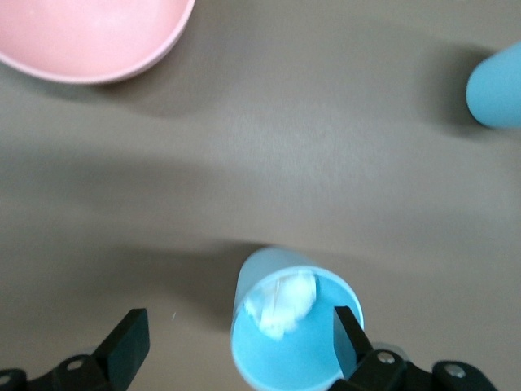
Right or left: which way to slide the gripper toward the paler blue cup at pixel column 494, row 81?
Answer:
right
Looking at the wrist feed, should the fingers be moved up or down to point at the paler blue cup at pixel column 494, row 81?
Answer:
up
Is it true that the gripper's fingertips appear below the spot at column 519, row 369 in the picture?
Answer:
nope
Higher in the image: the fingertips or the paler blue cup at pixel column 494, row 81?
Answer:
the paler blue cup at pixel column 494, row 81
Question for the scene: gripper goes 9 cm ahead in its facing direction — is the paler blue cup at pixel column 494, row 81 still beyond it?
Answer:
nope
